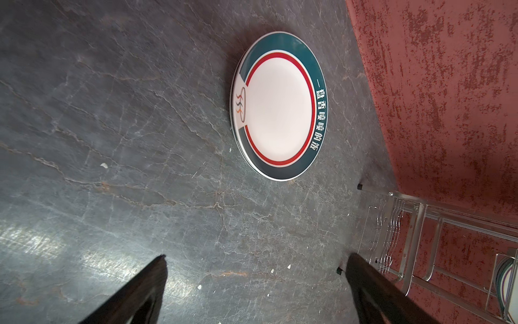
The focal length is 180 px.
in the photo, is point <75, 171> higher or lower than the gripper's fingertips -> Higher.
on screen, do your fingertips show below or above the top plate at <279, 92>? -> Below.
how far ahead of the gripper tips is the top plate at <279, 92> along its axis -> 23.9 cm.
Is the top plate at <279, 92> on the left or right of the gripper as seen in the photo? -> right
